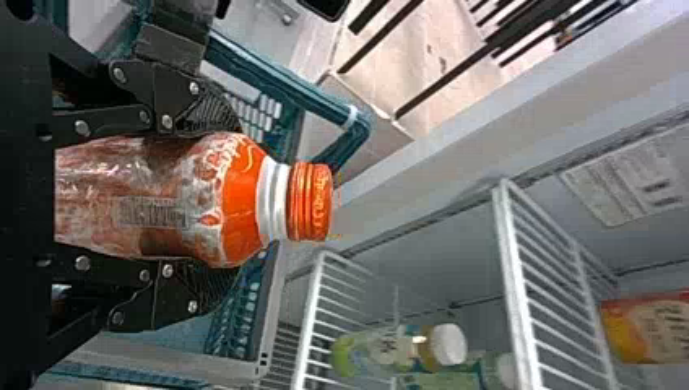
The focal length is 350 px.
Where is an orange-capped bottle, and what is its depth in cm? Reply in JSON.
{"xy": [234, 195], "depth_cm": 13.5}
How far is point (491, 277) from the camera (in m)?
0.575
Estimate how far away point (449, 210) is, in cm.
43.5
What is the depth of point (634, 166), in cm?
33.6
